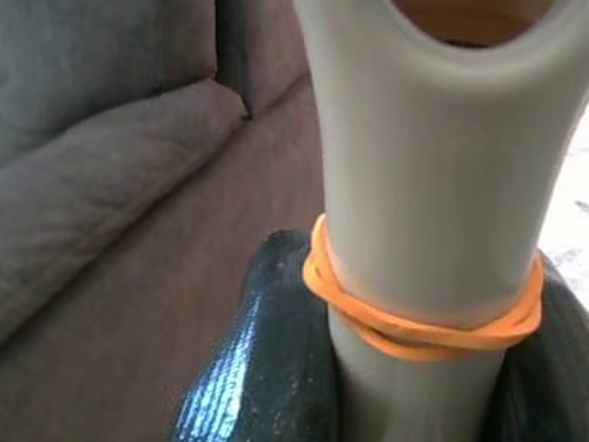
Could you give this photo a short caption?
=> Close-up in a living area
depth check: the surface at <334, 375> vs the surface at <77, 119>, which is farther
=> The surface at <77, 119>
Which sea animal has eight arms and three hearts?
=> An octopus
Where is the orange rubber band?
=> It is wrapped around the pale, smooth tube-like object.
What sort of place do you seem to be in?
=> It looks like a room in a home, with a couch in the background.
